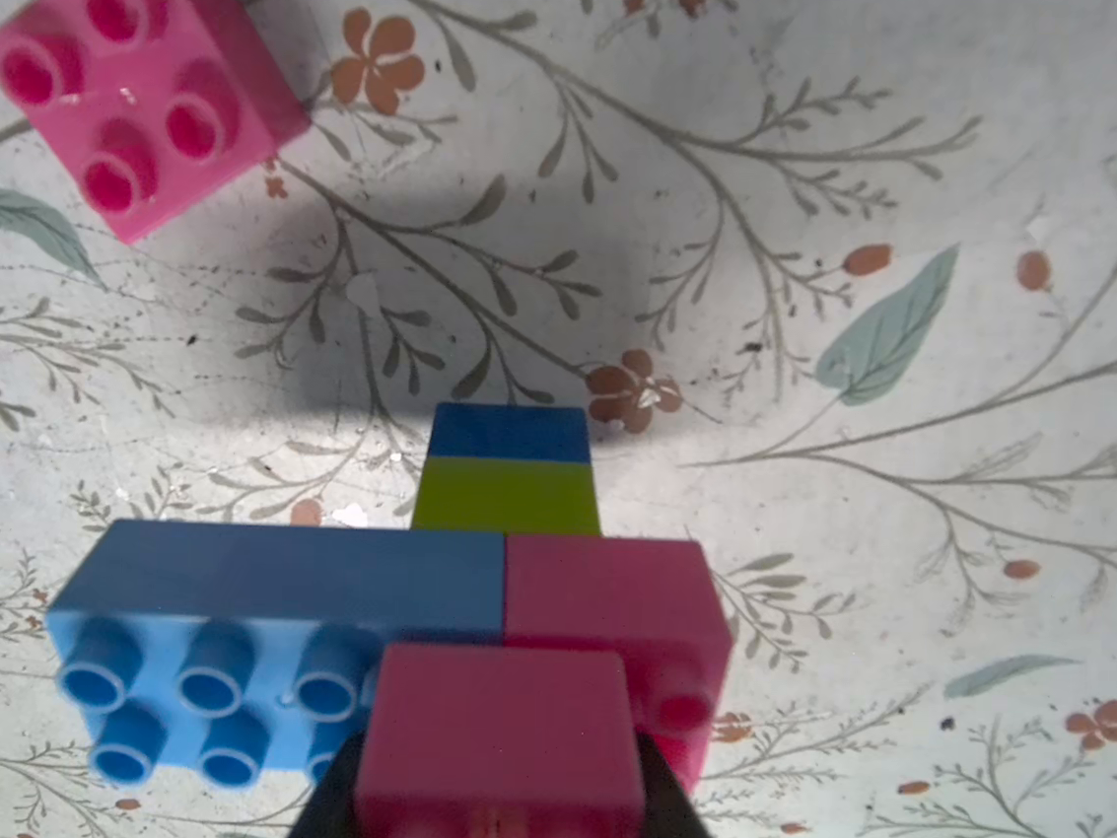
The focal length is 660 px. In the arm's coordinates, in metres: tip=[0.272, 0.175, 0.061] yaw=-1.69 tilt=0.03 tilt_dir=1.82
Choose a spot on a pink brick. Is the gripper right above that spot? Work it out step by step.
Pink brick: at (502, 735)
Where the gripper would land: (511, 769)
Offset right in the picture ≈ -0.001 m
Offset up in the picture ≈ 0.019 m
Picture right, in the arm's axes = (cos(yaw), sin(yaw)) = (cos(-1.69), sin(-1.69)) = (-0.119, -0.993)
Picture up, in the arm's axes = (-sin(yaw), cos(yaw)) = (0.993, -0.119)
Move = offset right · picture right + offset up · picture up = -0.001 · (-0.119, -0.993) + 0.019 · (0.993, -0.119) = (0.019, -0.001) m
New position = tip + move = (0.272, 0.175) + (0.019, -0.001) = (0.291, 0.174) m
Distance to move = √(0.019² + (-0.001)²) = 0.019 m
Lined up (within 0.02 m)? 0.019 < 0.02, so yes
